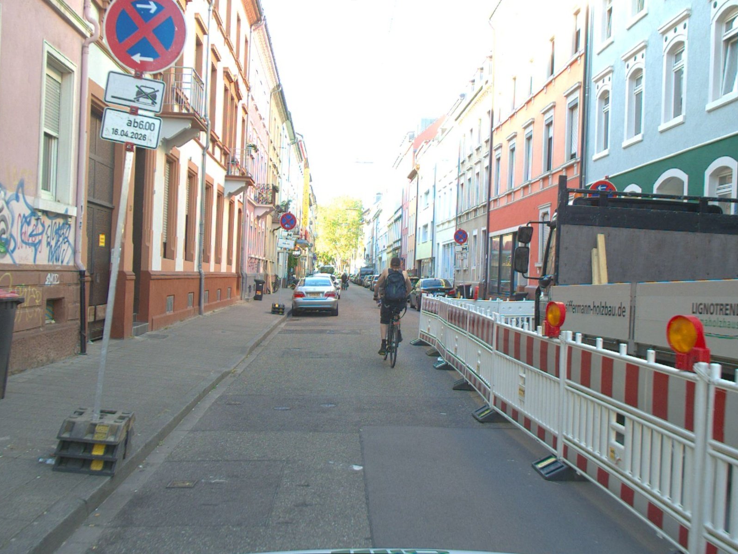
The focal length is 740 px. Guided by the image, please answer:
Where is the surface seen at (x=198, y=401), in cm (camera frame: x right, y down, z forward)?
(-196, 136, 852)

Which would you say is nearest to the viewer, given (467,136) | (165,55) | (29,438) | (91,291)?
(165,55)

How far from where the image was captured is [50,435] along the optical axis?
20.0ft

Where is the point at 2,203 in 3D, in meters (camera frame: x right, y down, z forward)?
(-4.18, -0.79, 8.40)

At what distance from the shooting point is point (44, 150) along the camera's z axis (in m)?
9.63

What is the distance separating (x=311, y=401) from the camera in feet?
29.2

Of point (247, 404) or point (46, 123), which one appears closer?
point (247, 404)

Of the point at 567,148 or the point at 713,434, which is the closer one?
the point at 713,434

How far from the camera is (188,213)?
63.8ft

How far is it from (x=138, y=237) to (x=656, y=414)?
1286 cm

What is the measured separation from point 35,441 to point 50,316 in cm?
489

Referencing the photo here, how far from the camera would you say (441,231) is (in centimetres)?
5529

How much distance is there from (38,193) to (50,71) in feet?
5.87

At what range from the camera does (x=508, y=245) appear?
30.9 meters

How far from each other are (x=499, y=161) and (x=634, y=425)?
110 feet

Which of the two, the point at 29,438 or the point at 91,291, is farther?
the point at 91,291

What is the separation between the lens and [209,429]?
285 inches

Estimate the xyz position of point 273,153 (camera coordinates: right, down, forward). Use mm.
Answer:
(-5898, -7243, 45687)

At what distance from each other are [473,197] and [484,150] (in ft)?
10.4

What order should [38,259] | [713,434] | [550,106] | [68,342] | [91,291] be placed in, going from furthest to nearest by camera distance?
[550,106]
[91,291]
[68,342]
[38,259]
[713,434]

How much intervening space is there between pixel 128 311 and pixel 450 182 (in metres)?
39.4

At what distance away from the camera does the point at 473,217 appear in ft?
140

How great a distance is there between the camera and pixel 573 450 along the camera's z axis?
587cm
